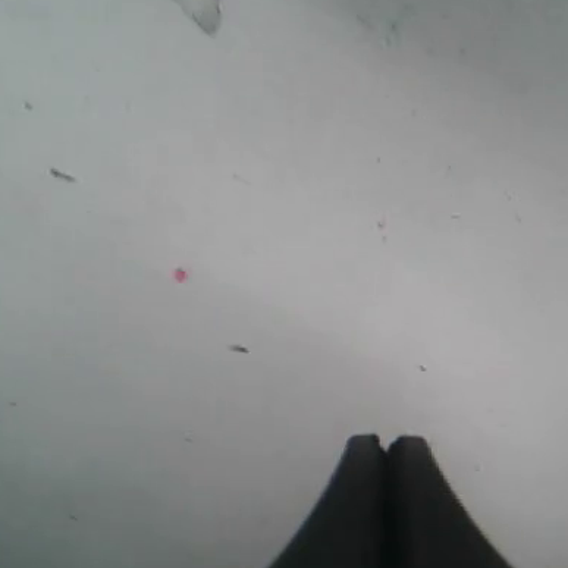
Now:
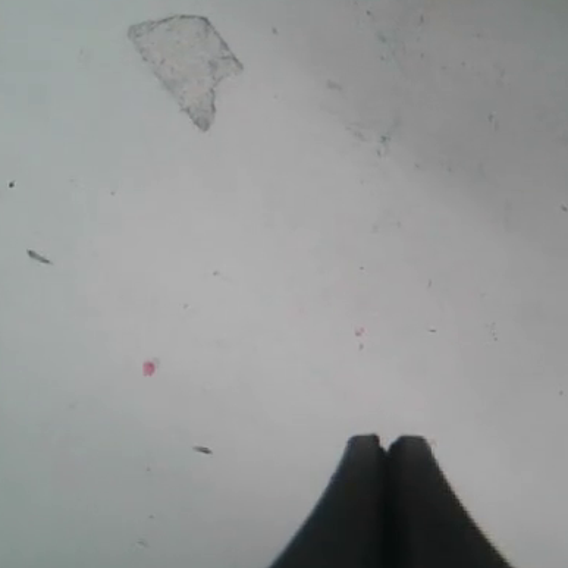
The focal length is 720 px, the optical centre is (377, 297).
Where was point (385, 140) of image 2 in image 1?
[394, 28]
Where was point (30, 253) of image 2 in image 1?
[53, 172]
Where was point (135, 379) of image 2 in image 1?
[165, 287]
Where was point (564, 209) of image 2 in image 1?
out of view
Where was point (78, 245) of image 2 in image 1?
[98, 160]
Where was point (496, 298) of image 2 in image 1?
[514, 183]
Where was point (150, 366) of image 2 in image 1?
[181, 273]
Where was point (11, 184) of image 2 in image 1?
[26, 106]
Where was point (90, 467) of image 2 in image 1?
[133, 375]
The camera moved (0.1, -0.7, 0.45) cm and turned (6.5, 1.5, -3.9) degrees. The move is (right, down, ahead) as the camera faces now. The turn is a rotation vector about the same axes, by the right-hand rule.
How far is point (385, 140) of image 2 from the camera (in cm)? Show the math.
In image 1: (394, 28)
Lens distortion: small
With the camera's turn undone = (394, 28) rotated by (-6.5, -1.5, 3.9) degrees = (390, 119)
Parallax in y = 119 - 140 = -21 px
Pixels from centre = 119 - 297 = -178 px
Depth = (focal length × move down - pixels from centre × move ahead) / parallax = (720 × (-0.7) - (-178) × 0.45) / (-21) = (-504 - (-80.1)) / (-21) = -423.9 / (-21) = 20.2 cm
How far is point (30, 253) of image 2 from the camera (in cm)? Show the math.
In image 1: (53, 172)
Lens distortion: small
With the camera's turn undone = (53, 172) rotated by (-6.5, -1.5, 3.9) degrees = (42, 232)
Parallax in y = 232 - 253 = -21 px
Pixels from centre = 232 - 297 = -65 px
Depth = (focal length × move down - pixels from centre × move ahead) / parallax = (720 × (-0.7) - (-65) × 0.45) / (-21) = (-504 - (-29.25)) / (-21) = -474.75 / (-21) = 22.6 cm
